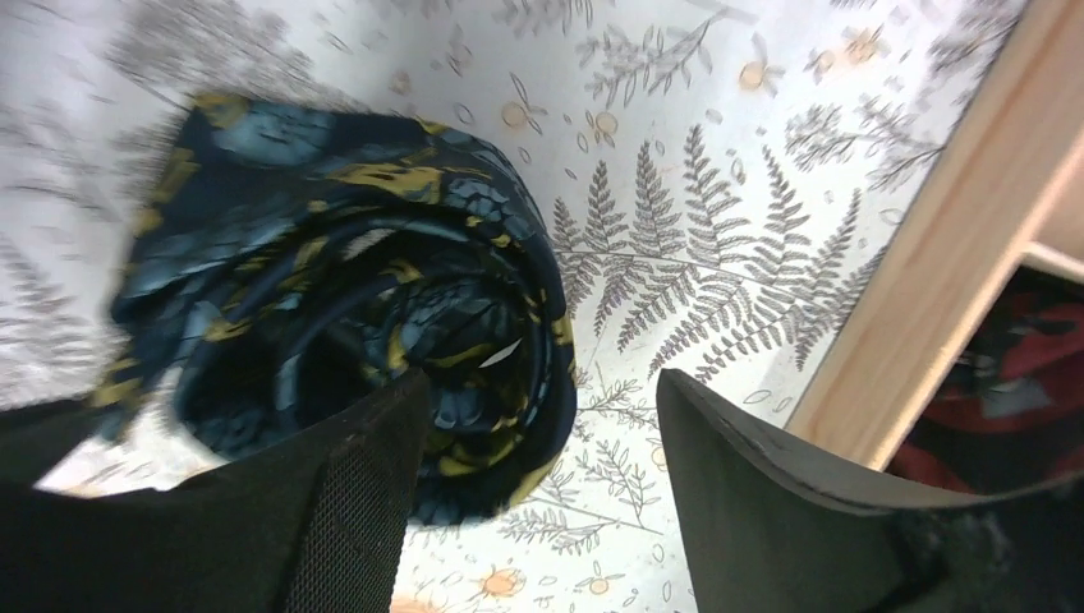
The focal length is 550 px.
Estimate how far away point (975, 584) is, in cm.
4.4
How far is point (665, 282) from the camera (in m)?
0.22
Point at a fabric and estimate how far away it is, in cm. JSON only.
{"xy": [249, 303], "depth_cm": 15.6}
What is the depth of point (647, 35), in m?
0.19
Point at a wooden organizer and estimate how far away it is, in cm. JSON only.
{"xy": [991, 222], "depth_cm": 18.5}
